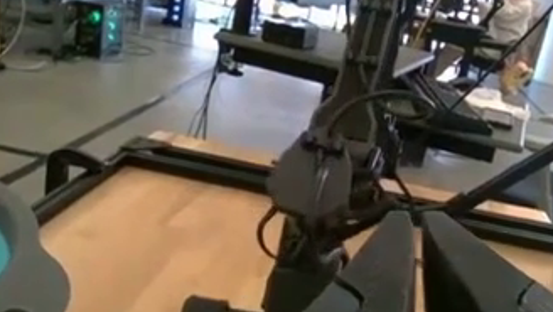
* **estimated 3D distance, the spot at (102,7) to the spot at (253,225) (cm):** 486.4
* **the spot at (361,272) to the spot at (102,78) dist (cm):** 472.3
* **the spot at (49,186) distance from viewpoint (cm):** 82.8
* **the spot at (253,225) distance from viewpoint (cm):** 77.1
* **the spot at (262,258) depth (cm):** 68.8
